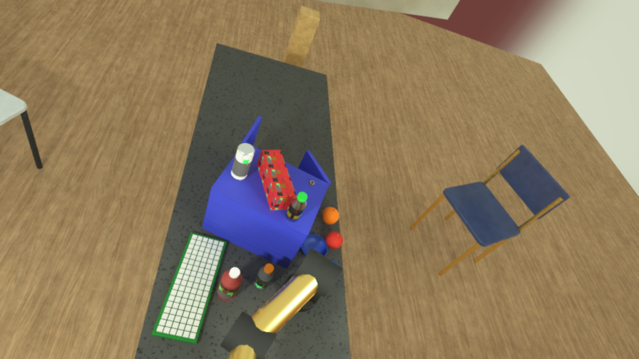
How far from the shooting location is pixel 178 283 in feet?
3.94

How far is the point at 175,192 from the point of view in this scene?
2284 mm

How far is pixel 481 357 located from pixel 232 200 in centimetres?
197.4

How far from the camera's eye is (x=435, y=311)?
240.0cm

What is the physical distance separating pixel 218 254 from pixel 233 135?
0.62m

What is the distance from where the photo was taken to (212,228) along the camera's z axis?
1.35 m

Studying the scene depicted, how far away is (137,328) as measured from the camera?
1.76 metres

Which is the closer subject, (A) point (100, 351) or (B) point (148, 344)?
(B) point (148, 344)

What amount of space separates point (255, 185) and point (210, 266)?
1.032 feet

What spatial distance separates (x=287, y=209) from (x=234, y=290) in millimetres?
305

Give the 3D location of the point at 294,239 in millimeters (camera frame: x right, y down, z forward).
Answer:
(-82, 200, 1247)

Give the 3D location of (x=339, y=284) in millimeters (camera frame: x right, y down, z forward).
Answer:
(77, 398, 1421)

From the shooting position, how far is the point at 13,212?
189.0cm

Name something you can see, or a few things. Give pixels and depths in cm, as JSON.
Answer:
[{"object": "bottle", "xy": [296, 207], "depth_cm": 116.7}, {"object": "bowl", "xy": [314, 243], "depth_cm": 149.2}]

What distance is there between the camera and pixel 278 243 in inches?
50.87

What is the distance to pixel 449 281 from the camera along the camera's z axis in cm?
260.0

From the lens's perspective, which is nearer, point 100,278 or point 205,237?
point 205,237

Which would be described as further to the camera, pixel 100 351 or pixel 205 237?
pixel 100 351
